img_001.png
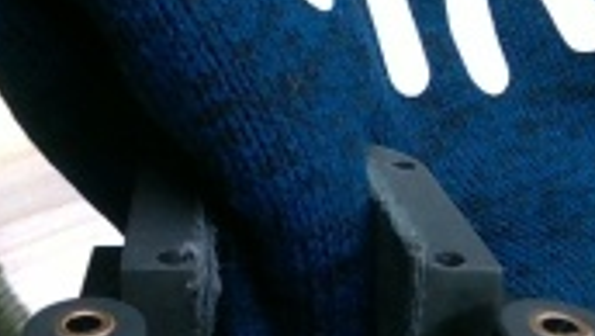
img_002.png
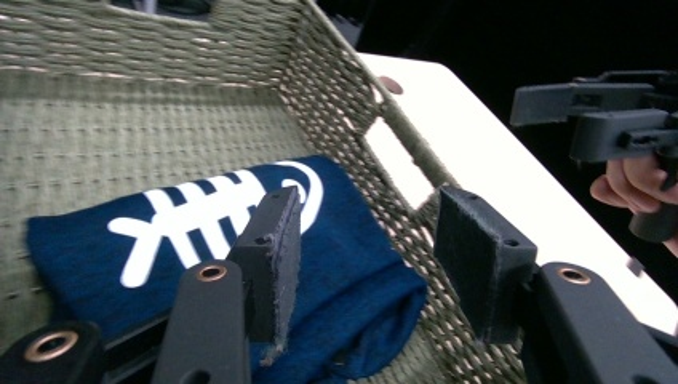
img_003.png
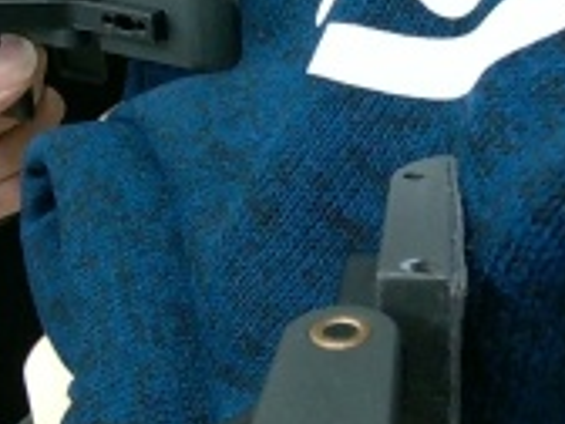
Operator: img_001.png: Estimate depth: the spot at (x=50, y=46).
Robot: 95 millimeters
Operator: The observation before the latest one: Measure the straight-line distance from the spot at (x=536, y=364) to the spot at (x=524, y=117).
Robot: 212 millimeters
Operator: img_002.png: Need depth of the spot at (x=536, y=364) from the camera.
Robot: 65 millimeters
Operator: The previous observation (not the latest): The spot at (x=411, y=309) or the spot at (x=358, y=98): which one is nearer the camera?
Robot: the spot at (x=411, y=309)
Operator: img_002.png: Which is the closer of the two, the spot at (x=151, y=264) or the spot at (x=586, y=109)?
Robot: the spot at (x=151, y=264)
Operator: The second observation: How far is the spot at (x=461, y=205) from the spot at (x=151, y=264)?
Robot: 162 millimeters
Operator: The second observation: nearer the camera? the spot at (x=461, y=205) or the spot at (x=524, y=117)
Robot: the spot at (x=461, y=205)
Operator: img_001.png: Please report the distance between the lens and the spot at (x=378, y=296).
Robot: 89 millimeters
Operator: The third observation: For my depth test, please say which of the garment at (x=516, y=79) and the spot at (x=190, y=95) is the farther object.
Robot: the spot at (x=190, y=95)
